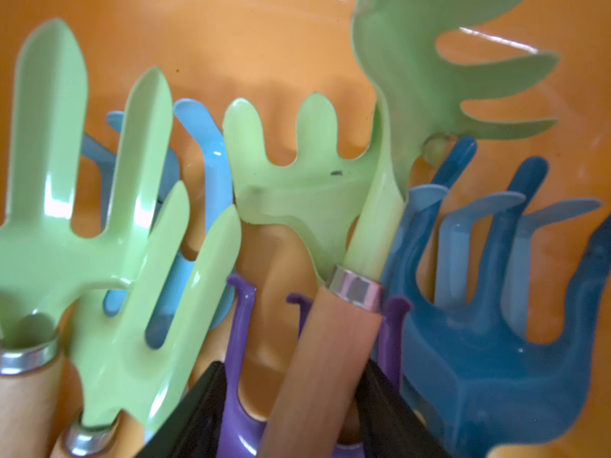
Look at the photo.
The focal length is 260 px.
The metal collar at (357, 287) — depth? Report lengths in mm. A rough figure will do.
approx. 74 mm
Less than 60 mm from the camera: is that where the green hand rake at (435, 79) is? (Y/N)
N
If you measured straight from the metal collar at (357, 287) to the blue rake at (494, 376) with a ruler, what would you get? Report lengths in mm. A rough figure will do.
approx. 72 mm
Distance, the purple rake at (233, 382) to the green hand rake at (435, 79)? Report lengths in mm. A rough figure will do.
approx. 131 mm
